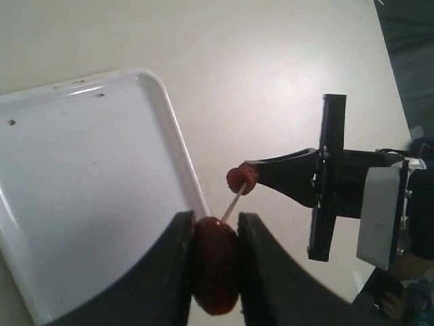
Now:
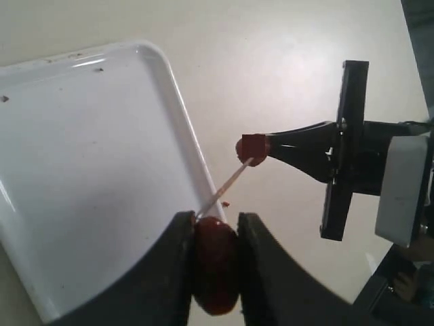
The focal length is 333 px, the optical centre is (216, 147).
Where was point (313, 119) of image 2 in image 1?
[300, 143]
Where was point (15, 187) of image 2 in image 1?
[19, 205]
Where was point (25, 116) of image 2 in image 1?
[31, 138]
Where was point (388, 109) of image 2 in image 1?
[371, 132]
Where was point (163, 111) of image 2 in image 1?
[159, 133]
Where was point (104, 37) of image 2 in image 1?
[106, 65]
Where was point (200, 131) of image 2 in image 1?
[194, 152]
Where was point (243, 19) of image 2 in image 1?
[235, 48]
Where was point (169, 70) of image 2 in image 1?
[166, 96]
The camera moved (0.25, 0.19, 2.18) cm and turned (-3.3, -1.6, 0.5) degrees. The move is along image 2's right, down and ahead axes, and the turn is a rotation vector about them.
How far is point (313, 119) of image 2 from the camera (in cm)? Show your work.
In image 1: (300, 143)
Lens distortion: small
With the camera's turn undone = (300, 143) rotated by (3.3, 1.6, -0.5) degrees = (310, 123)
Shift in y = 123 − 119 = 4 px, too small to triangulate
Estimated depth ≈ 51.0 cm
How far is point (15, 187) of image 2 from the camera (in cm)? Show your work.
In image 1: (19, 205)
Lens distortion: small
With the camera's turn undone = (19, 205) rotated by (3.3, 1.6, -0.5) degrees = (33, 186)
Shift in x = 33 − 15 = 18 px
Pixels from centre = 33 − 216 = -183 px
Depth = (focal length × move right − pixels from centre × move ahead) / shift = (333 × 0.25 − (-183) × 2.18) / 18 = (83.25 − (-398.94)) / 18 = 482.19 / 18 = 26.8 cm
